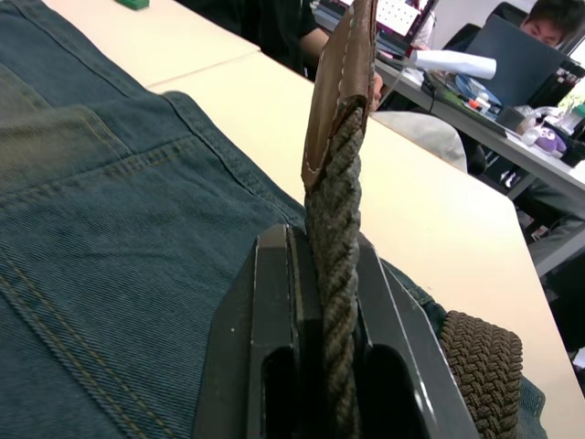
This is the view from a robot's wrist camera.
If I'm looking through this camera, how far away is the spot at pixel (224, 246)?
Its depth is about 21 cm.

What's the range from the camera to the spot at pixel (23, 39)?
28 cm.

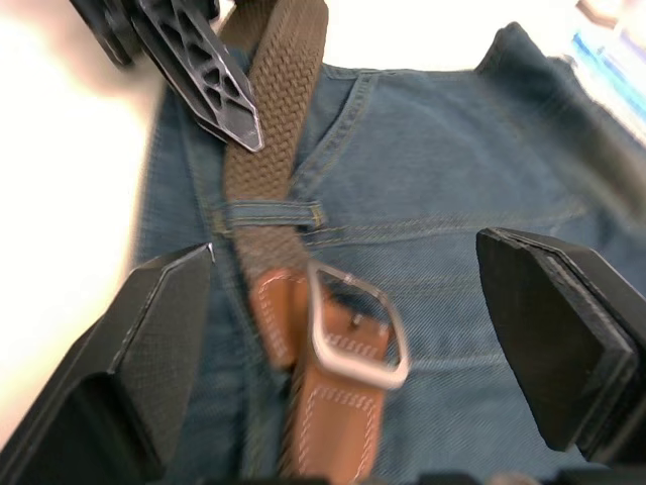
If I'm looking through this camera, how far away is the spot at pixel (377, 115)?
Its depth is about 27 cm.

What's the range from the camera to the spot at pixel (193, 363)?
8 cm.

